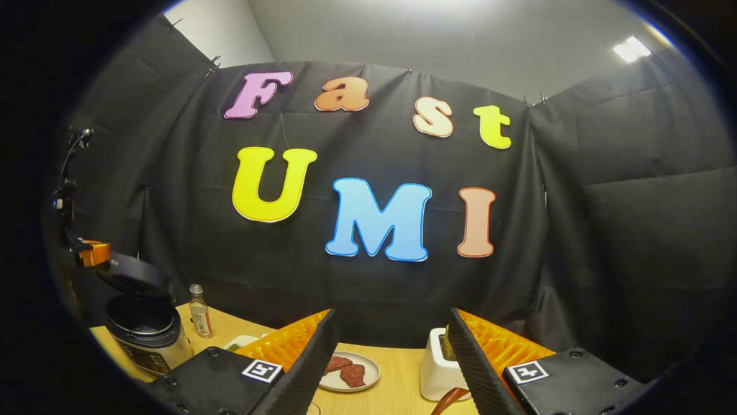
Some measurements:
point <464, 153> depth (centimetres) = 88
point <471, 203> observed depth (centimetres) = 83
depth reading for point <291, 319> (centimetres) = 74
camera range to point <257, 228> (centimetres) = 81
